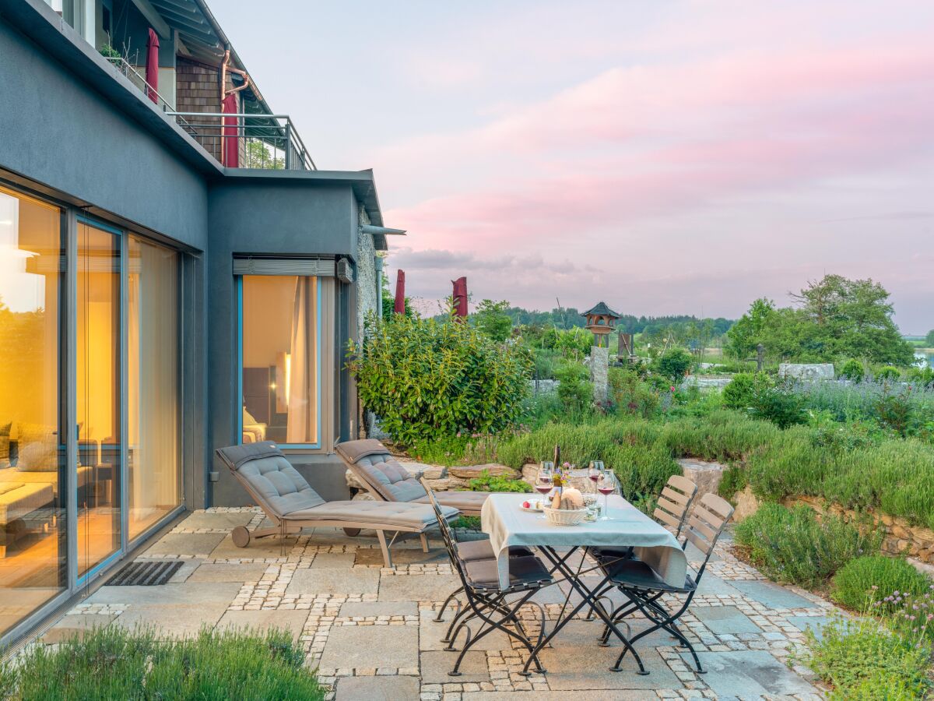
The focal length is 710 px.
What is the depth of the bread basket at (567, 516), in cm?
406.2
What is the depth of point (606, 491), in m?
4.398
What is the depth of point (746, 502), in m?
7.184
